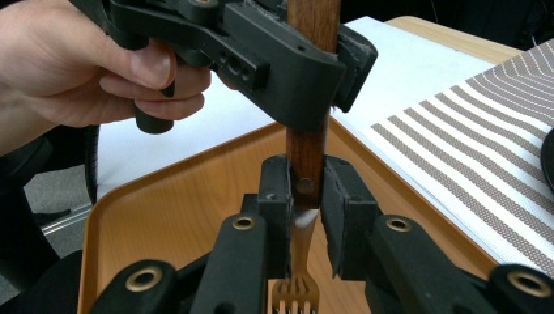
For this photo, is pixel column 521, row 254 or pixel column 374, row 250 closer to the camera? Answer in a sentence.
Pixel column 374, row 250 is nearer the lens.
Tell me if pixel column 238, row 76 is beyond 20cm from the camera.
no
Pixel column 435, row 228 is how far from the camera (centimetres)? Tell me briefly.
Close to 21.3cm.
